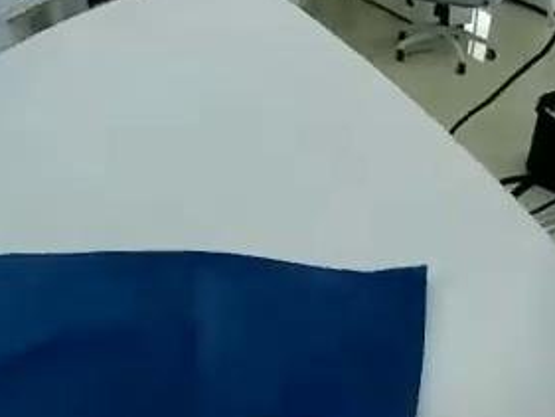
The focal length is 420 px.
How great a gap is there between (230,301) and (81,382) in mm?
75

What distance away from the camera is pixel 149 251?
7.83 inches

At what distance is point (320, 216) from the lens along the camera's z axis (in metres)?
0.206

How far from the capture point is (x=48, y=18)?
7.372 feet

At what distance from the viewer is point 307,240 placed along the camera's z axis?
196 mm

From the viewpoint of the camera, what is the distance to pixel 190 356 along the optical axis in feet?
0.506

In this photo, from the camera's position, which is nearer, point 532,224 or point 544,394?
point 544,394

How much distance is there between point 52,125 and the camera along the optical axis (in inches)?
14.00

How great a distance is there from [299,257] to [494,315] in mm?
90

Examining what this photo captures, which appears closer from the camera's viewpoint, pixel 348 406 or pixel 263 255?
pixel 348 406

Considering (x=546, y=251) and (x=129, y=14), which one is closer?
(x=546, y=251)

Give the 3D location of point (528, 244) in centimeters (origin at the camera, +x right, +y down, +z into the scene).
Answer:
(11.8, 1.5, 17.2)

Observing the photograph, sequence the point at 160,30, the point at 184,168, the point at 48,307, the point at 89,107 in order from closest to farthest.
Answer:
1. the point at 48,307
2. the point at 184,168
3. the point at 89,107
4. the point at 160,30

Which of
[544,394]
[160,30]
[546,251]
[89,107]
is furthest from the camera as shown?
[160,30]

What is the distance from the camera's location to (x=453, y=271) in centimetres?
16.9

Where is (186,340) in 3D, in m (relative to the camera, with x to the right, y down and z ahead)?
(-0.038, 0.052, 0.160)

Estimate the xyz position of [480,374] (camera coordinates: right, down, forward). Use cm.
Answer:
(7.4, 6.1, 13.2)

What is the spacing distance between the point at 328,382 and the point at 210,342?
0.049 meters

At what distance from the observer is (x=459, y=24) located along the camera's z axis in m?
2.199

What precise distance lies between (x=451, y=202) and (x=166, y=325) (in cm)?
14.8

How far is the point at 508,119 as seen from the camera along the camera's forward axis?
1563 mm

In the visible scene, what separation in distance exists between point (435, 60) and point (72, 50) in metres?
1.962

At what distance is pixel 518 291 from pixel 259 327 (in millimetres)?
111
